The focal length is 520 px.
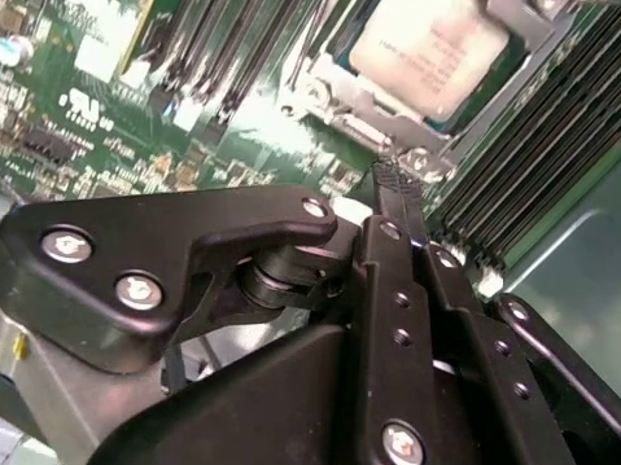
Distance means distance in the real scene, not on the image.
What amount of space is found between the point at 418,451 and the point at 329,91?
0.468 ft

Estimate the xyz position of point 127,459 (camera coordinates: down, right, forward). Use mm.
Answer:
(24, -19, 54)

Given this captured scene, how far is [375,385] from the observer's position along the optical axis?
0.07 metres

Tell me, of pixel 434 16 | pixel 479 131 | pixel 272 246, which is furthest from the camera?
pixel 479 131

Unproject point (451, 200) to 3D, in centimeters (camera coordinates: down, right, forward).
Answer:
(-1.3, 5.7, 20.4)

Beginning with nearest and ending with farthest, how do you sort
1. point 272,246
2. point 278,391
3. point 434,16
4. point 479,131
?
point 278,391 < point 272,246 < point 434,16 < point 479,131

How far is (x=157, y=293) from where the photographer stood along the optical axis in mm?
73

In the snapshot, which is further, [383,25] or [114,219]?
[383,25]

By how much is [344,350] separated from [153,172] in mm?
149

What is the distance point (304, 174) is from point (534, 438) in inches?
5.84

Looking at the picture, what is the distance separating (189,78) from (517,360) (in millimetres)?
142

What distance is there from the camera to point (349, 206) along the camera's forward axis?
0.14 metres

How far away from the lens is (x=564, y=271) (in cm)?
19.6

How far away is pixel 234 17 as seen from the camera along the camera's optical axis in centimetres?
17.4

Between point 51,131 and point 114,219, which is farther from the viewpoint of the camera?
point 51,131

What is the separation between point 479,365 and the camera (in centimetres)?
8.6

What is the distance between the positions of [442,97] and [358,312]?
114 mm

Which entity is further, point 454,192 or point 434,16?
point 454,192

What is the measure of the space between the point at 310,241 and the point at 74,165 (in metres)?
0.14

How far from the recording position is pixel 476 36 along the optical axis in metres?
0.17

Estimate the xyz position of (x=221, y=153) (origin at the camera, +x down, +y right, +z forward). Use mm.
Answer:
(-31, -35, 204)

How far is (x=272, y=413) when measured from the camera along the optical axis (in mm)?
67

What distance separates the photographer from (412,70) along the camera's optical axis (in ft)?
0.57
